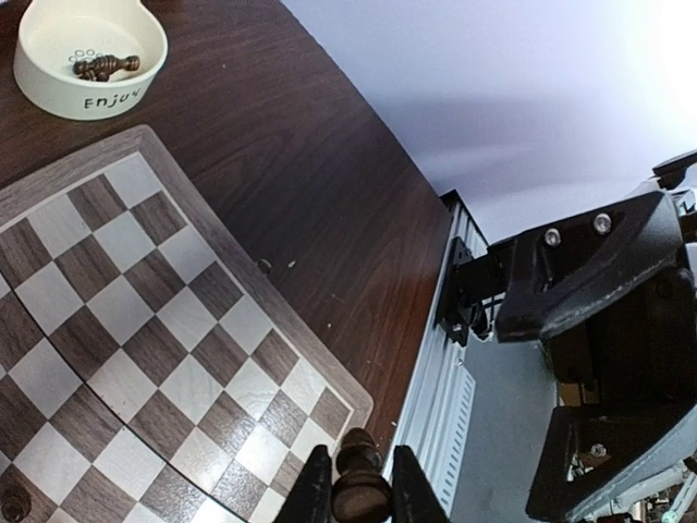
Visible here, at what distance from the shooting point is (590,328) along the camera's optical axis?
13.2 centimetres

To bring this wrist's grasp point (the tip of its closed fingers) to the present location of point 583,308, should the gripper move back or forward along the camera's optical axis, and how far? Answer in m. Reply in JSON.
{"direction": "back", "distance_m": 0.017}

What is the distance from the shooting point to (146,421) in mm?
162

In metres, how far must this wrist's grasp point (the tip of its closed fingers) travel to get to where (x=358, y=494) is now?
0.014

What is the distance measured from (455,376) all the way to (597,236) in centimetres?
37.0

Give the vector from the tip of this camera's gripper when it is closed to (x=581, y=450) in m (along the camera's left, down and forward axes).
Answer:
(-0.093, 0.023, 0.030)

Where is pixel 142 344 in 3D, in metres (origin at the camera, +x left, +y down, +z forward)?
(0.120, 0.040, 0.177)

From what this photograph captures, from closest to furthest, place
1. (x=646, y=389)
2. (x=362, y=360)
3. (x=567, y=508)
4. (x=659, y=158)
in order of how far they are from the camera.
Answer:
1. (x=567, y=508)
2. (x=646, y=389)
3. (x=362, y=360)
4. (x=659, y=158)

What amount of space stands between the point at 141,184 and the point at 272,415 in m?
0.175

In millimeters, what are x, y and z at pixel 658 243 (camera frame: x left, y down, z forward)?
(-91, -9, 85)

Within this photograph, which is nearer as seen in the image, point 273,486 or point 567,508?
point 567,508

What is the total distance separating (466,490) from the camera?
38.5cm

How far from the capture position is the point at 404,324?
41.4 cm

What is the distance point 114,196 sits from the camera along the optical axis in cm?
19.0

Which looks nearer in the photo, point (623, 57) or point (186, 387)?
point (186, 387)

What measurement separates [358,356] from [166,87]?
1.014ft

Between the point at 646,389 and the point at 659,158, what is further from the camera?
the point at 659,158

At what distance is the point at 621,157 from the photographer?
529 mm

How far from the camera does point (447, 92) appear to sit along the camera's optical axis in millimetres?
564

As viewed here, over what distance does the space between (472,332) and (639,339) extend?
416 millimetres

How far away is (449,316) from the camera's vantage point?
1.575 ft

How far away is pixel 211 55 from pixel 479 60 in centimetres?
41.8

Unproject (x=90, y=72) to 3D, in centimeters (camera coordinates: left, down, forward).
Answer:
(19.6, -14.6, 19.2)

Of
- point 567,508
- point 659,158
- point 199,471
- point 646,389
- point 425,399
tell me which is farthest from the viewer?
point 659,158

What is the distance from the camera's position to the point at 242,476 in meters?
0.190

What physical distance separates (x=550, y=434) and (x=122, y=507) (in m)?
0.203

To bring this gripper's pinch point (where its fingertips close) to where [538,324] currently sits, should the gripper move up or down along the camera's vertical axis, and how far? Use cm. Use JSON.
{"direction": "up", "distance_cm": 4.1}
